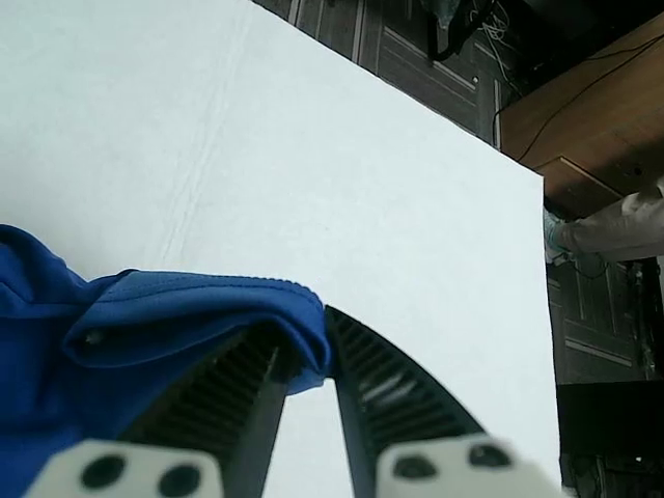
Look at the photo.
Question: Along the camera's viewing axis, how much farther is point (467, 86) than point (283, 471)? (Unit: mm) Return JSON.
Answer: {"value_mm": 1401}

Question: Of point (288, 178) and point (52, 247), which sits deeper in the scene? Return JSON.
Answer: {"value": "point (288, 178)"}

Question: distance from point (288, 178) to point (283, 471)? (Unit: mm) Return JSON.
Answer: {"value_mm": 199}

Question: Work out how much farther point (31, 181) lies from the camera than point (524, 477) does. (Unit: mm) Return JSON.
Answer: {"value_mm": 184}

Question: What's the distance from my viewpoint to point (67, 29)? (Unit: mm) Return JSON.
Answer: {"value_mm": 288}

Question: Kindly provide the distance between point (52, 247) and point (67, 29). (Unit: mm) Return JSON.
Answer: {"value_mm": 140}

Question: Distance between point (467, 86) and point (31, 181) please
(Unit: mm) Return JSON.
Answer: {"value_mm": 1657}

